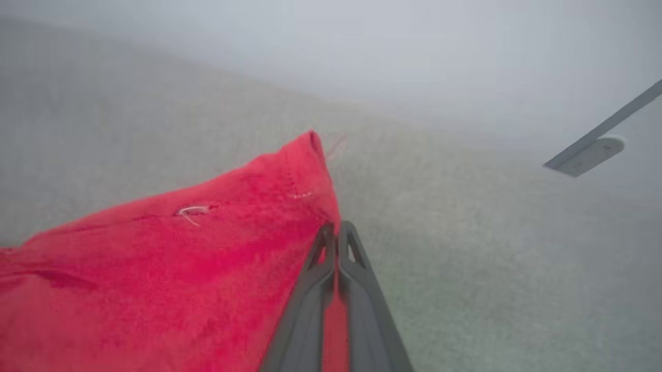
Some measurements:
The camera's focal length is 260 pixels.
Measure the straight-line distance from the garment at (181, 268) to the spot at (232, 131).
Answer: 5.4 inches
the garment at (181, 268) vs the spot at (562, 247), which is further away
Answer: the spot at (562, 247)
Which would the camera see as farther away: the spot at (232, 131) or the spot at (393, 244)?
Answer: the spot at (232, 131)
